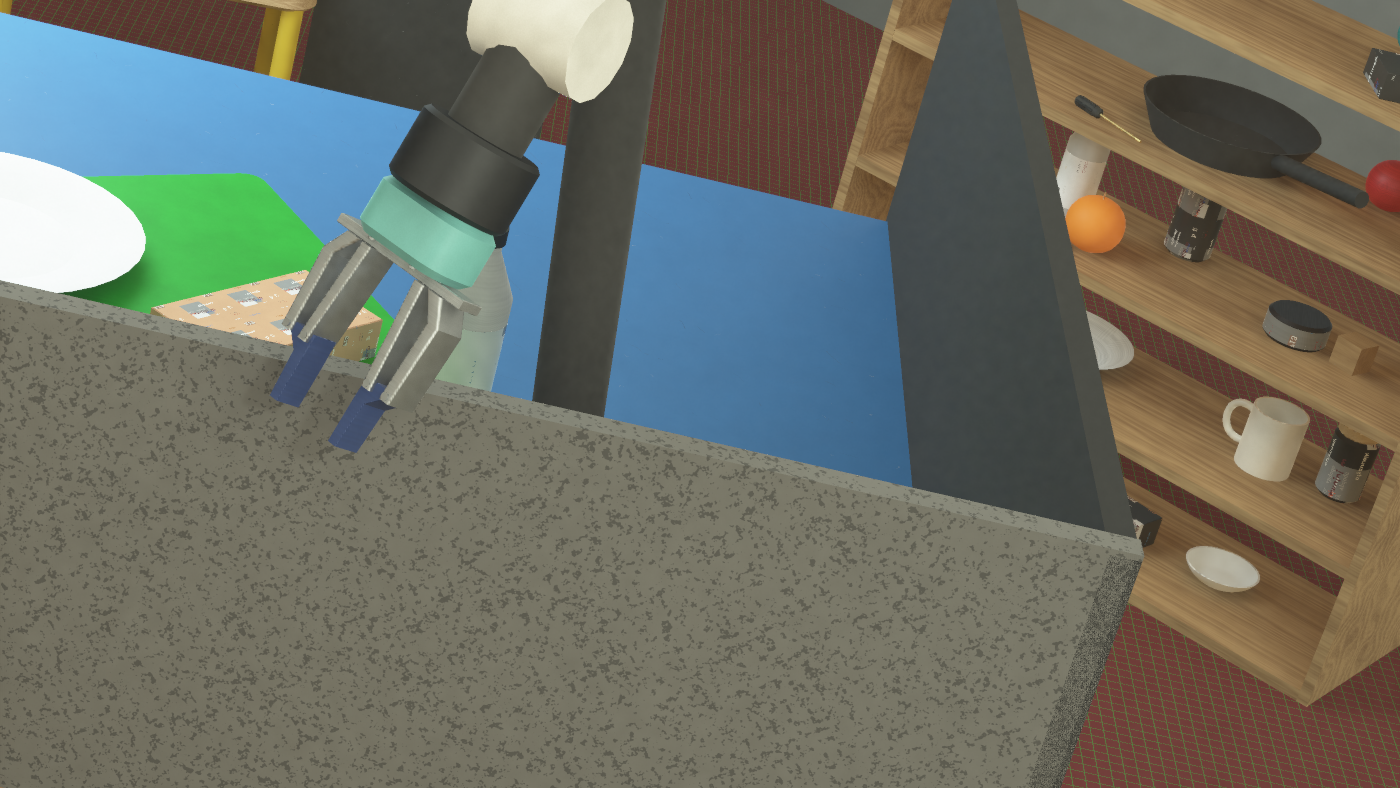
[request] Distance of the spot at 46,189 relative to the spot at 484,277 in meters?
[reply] 0.5 m
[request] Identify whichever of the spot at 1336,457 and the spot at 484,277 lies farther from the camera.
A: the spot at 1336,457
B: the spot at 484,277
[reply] A: the spot at 1336,457
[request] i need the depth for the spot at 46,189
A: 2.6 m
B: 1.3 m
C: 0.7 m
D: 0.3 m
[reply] A: 2.6 m
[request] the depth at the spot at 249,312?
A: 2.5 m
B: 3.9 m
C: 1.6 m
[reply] A: 2.5 m
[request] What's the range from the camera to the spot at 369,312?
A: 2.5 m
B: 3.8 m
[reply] A: 2.5 m
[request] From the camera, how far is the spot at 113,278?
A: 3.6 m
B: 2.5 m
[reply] B: 2.5 m
